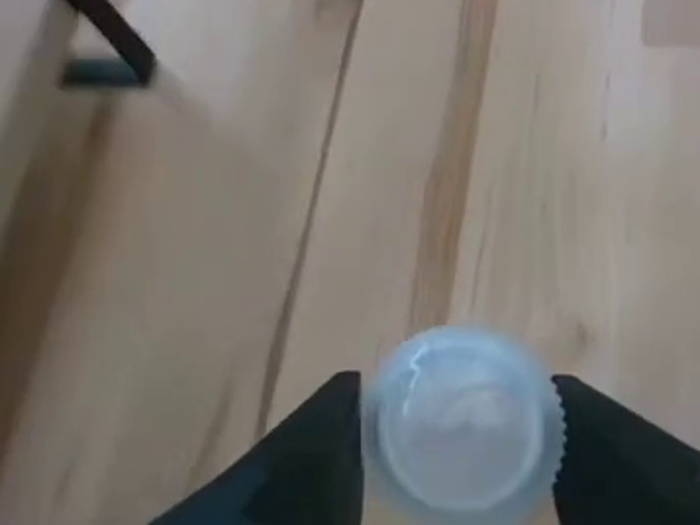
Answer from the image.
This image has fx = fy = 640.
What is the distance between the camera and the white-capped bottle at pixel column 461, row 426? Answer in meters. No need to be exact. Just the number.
0.09
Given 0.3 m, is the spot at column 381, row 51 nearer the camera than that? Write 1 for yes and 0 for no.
1
